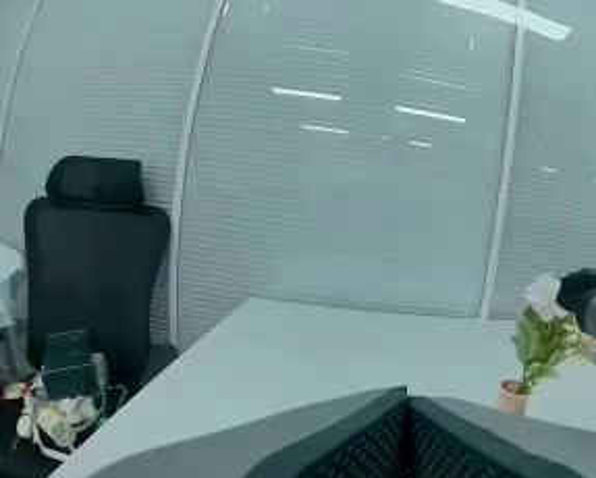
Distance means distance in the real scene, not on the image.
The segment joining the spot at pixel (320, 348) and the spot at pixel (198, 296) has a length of 589 mm.
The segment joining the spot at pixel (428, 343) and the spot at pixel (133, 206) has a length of 1038 mm.
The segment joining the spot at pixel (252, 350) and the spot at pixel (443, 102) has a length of 932 mm.
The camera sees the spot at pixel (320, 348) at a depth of 740 mm.
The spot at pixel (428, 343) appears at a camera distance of 761 mm.
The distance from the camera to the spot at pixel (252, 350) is 718 mm.
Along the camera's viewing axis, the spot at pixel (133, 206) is 1104 mm out.
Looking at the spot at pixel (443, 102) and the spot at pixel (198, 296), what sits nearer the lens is the spot at pixel (443, 102).
